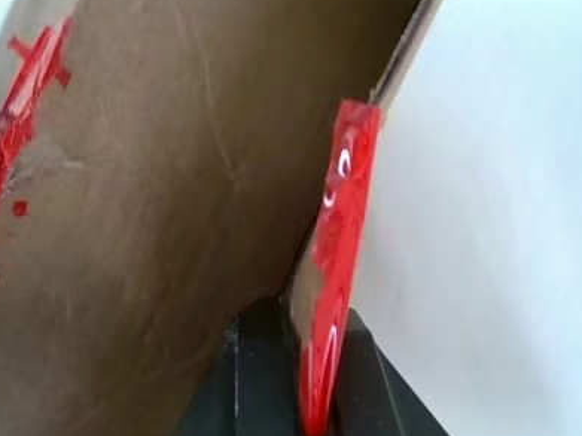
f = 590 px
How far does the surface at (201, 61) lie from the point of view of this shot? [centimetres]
Approx. 9.2 cm.
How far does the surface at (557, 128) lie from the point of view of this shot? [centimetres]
Approx. 14.0 cm.
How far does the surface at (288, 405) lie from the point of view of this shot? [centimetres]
Approx. 6.2 cm.
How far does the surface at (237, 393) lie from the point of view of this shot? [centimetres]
Approx. 6.4 cm.
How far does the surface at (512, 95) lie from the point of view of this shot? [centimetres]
Approx. 14.6 cm.
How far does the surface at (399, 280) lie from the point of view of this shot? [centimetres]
Approx. 14.6 cm.
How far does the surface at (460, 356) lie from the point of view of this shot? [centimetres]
Approx. 13.6 cm.
